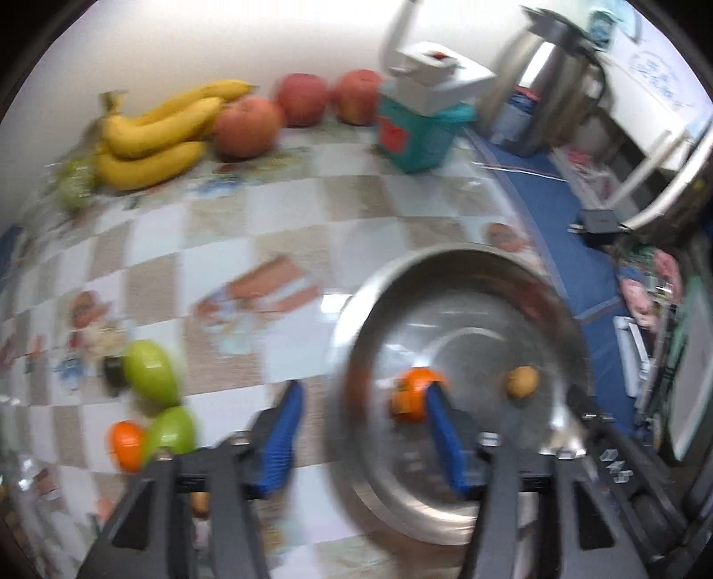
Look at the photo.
### Roughly how far is the spot at pixel 493,252 from the spot at pixel 568,315 in the actual scene? I need it in centimetres.
around 9.6 centimetres

### How far into the scene is the spot at pixel 493,252, counting from the camera? I need it in centimetres.
around 20.5 centimetres

### Which is farther out, the spot at pixel 388,434 or the spot at pixel 532,126?
the spot at pixel 532,126

### how far between the spot at pixel 388,434 and the spot at pixel 571,234
I need it in centimetres.
around 36.2 centimetres

### Check whether the distance from the camera to the spot at pixel 568,315 is below 10 centimetres. Return a boolean.
false

### What depth does the camera see the spot at pixel 203,418 at? I need it in centimetres.
around 16.4 centimetres

